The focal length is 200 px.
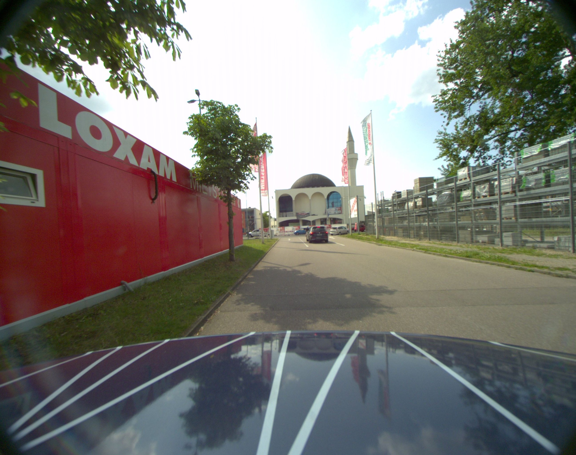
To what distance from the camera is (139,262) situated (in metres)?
4.90

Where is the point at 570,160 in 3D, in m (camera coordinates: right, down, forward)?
(10.04, -2.48, 7.22)

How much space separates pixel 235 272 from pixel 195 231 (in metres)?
2.30

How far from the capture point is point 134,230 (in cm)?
478

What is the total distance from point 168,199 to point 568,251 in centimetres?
1477

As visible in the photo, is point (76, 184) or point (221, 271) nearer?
point (76, 184)

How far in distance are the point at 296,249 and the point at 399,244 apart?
739cm

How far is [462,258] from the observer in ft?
28.1

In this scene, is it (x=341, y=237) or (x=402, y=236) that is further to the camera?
(x=341, y=237)

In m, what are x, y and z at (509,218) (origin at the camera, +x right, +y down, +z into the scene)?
(10.65, -0.56, 9.77)

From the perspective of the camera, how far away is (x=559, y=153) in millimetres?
7977

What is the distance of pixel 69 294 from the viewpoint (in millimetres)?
3319

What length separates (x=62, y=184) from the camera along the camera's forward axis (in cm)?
331

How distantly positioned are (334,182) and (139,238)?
57.4 metres

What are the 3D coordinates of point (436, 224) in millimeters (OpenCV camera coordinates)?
(10399, -399, 14238)

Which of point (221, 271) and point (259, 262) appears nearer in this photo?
point (221, 271)

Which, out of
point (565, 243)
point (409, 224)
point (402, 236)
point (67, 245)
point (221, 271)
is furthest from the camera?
point (402, 236)

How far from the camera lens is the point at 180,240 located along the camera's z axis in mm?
6720

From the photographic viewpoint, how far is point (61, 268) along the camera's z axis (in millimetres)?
3215

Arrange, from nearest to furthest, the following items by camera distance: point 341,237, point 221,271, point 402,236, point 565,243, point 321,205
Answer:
point 221,271
point 565,243
point 402,236
point 341,237
point 321,205

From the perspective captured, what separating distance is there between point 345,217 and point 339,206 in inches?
136

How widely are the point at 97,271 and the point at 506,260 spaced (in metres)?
12.3

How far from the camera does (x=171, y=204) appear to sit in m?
6.33
